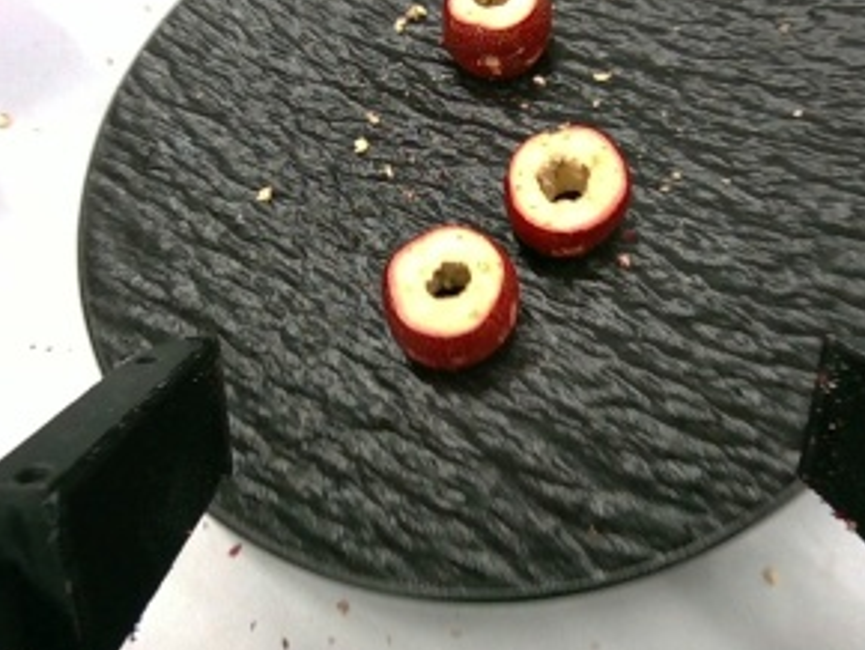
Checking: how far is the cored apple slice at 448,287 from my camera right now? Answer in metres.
0.143
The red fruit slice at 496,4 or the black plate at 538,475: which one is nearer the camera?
black plate
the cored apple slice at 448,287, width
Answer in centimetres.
2.8
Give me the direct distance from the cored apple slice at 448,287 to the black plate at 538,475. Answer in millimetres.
44
